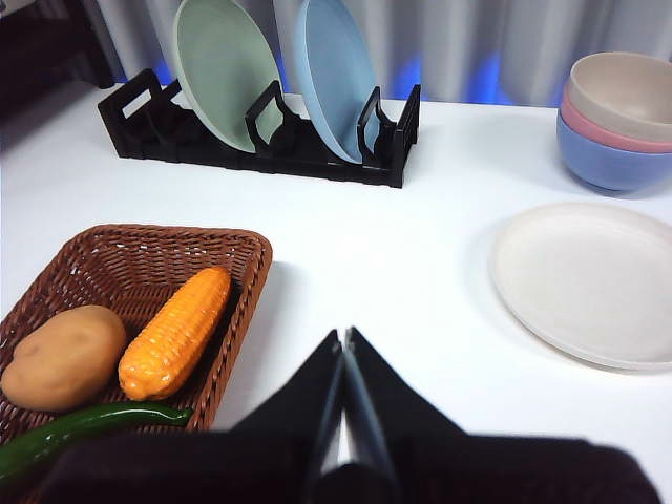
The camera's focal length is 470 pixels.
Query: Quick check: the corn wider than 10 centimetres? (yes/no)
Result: no
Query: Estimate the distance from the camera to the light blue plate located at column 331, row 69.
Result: 58.5 centimetres
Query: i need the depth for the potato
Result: 33.5 centimetres
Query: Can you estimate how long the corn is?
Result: 12.7 centimetres
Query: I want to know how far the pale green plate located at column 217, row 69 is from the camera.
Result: 60.6 centimetres
